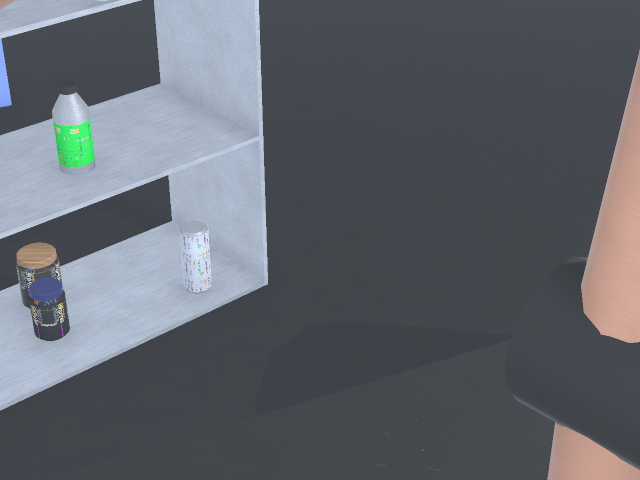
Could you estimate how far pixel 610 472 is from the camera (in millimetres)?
675

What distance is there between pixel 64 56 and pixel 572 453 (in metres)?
2.72

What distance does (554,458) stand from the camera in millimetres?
714

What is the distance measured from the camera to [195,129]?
206.3cm

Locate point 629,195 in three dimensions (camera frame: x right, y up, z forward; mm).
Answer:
(167, 24, 615)

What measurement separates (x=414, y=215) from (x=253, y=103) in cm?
55.9

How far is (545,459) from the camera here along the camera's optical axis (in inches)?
35.54

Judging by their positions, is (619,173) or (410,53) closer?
(619,173)

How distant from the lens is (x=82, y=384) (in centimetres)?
195.2

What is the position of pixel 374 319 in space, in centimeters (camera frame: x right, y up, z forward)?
(10.1, -14.7, 211.2)

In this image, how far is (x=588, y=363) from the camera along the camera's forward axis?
0.64 m

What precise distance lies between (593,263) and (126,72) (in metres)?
2.58

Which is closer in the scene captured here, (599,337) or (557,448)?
(599,337)

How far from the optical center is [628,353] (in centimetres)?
63.2

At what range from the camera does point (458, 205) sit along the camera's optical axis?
8.107 ft

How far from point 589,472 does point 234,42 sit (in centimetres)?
143.3

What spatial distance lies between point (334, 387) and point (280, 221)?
1.855 ft

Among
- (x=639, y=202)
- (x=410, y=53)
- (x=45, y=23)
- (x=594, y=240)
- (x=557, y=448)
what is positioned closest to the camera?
(x=639, y=202)

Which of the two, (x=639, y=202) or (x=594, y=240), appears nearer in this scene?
(x=639, y=202)

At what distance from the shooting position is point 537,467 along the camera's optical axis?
895 millimetres

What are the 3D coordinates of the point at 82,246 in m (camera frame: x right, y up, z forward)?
(-0.486, -0.013, 2.333)

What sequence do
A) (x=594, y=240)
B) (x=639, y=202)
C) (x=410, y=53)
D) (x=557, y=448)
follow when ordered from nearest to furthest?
(x=639, y=202) → (x=594, y=240) → (x=557, y=448) → (x=410, y=53)
